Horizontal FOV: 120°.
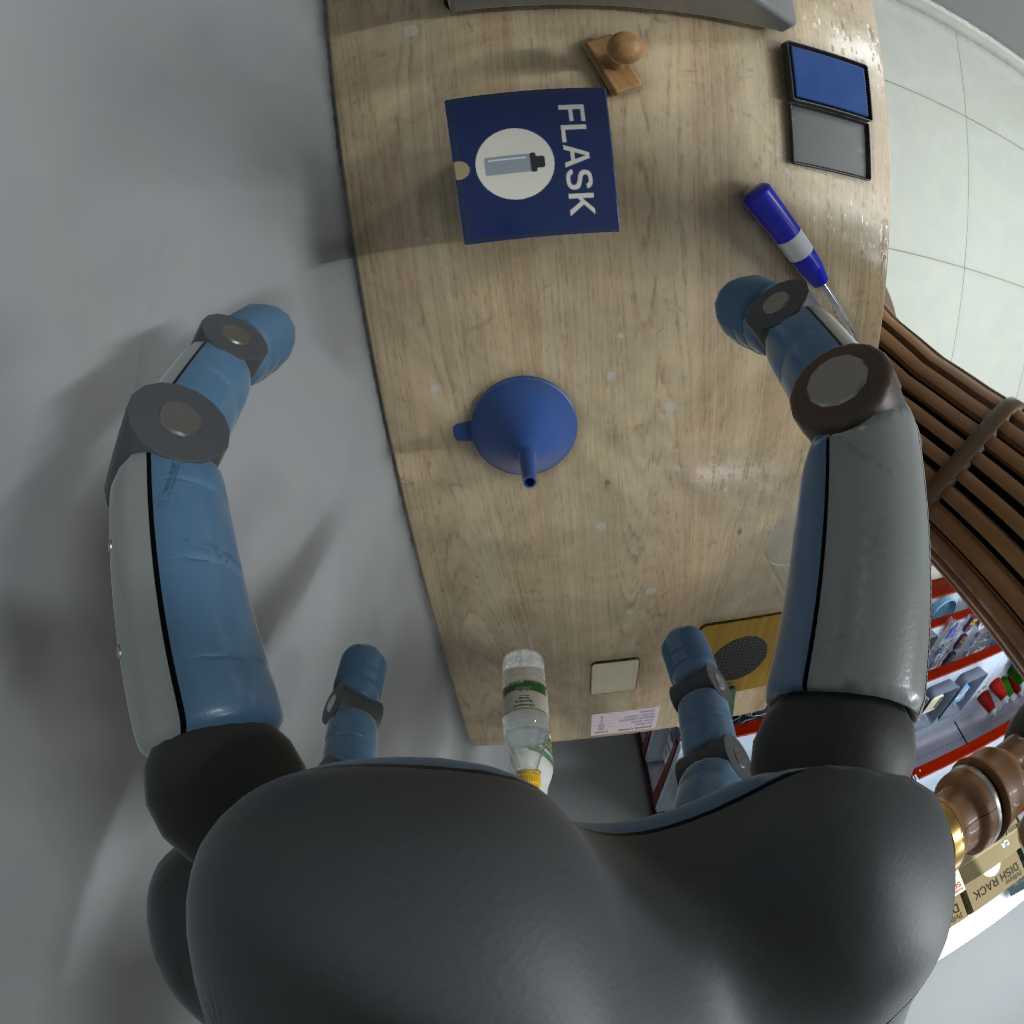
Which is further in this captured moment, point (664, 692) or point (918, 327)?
point (918, 327)

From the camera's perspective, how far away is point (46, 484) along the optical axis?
10.7cm

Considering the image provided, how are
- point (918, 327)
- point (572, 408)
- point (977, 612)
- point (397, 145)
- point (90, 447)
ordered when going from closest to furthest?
point (90, 447)
point (397, 145)
point (572, 408)
point (977, 612)
point (918, 327)

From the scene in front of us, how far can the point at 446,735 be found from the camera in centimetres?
69.1

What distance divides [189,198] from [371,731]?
0.863 feet

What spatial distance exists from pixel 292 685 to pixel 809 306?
30.9cm

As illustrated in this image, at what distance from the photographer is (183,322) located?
0.182 metres

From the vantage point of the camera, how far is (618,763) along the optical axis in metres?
2.086

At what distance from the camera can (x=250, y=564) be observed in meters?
0.239

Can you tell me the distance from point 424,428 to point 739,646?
1.951 feet

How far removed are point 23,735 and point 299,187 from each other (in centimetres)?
38.1

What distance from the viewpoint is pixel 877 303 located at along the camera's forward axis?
433 mm

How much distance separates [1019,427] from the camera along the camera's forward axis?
1.725 ft

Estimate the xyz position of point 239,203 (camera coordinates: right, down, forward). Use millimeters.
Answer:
(-160, -182, 217)

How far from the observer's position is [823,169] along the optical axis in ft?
1.148

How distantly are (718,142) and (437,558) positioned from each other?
0.581 meters

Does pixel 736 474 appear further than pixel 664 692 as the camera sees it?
No

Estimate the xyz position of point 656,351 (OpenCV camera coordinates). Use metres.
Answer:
(0.151, -0.168, 0.479)

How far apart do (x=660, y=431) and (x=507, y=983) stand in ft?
1.802

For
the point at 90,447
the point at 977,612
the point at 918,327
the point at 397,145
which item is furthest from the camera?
the point at 918,327

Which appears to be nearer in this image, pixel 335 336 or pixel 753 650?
pixel 335 336

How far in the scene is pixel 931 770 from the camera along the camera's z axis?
116.5 centimetres

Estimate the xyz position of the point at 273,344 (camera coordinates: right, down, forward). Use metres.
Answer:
(-0.065, -0.046, 0.117)
